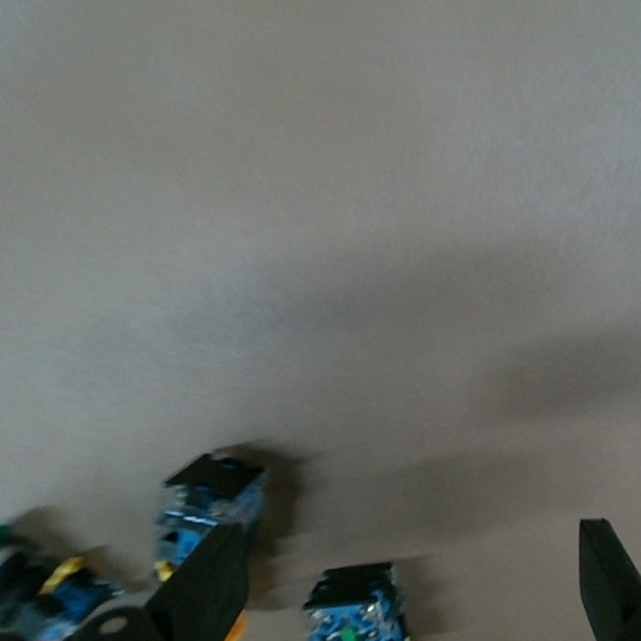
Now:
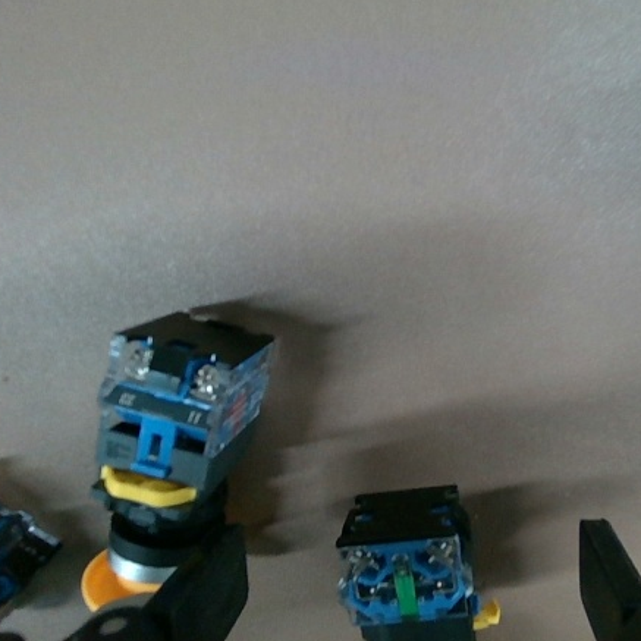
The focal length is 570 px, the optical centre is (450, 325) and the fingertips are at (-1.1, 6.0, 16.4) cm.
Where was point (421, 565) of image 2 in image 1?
[357, 622]
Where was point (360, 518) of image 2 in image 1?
[322, 588]
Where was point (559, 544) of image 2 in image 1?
[464, 604]
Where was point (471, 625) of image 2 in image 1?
out of view
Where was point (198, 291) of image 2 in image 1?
[217, 438]
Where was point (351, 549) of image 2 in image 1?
[313, 610]
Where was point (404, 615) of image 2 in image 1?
out of view
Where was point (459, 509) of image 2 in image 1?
[387, 582]
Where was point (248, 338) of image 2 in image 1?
[247, 471]
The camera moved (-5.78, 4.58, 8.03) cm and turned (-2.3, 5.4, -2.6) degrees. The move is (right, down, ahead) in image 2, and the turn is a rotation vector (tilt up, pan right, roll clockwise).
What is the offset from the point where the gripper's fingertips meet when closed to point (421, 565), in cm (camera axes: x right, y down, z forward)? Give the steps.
In image 1: (357, 622)
Lens distortion: small
Corrected for the turn = (357, 622) rotated by (2.3, -5.4, 2.6) degrees = (290, 594)
Shift in x = 290 − 421 = -131 px
Pixels from centre = 290 − 450 = -160 px
Depth = (focal length × move right − pixels from centre × move ahead) ÷ shift = (570 × (-5.78) − (-160) × 8.03) ÷ (-131) = (-3294.6 − (-1284.8)) ÷ (-131) = -2009.8 ÷ (-131) = 15.3 cm
Right of the camera = (x − centre x) × depth ÷ focal length = (421 − 450) × 15.3 ÷ 570 = -0.8 cm
Down from the camera = (y − centre y) × depth ÷ focal length = (565 − 325) × 15.3 ÷ 570 = 6.4 cm
From the fingertips = (right, down, depth) − fingertips = (-0.8, 6.4, 15.3) − (-1.1, 6.0, 16.4) = (0.3, 0.4, -1.1) cm
Is that point where the fingertips would close? yes
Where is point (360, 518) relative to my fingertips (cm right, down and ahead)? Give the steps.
In image 1: (322, 588)
Lens distortion: small
Corrected for the turn = (322, 588) rotated by (2.3, -5.4, 2.6) degrees = (255, 560)
Shift in x = 255 − 360 = -105 px
Pixels from centre = 255 − 450 = -195 px
Depth = (focal length × move right − pixels from centre × move ahead) ÷ shift = (570 × (-5.78) − (-195) × 8.03) ÷ (-105) = (-3294.6 − (-1565.85)) ÷ (-105) = -1728.75 ÷ (-105) = 16.5 cm
Right of the camera = (x − centre x) × depth ÷ focal length = (360 − 450) × 16.5 ÷ 570 = -2.6 cm
Down from the camera = (y − centre y) × depth ÷ focal length = (518 − 325) × 16.5 ÷ 570 = 5.6 cm
From the fingertips = (right, down, depth) − fingertips = (-2.6, 5.6, 16.5) − (-1.1, 6.0, 16.4) = (-1.5, -0.4, 0.1) cm
Is that point where the fingertips would close? yes
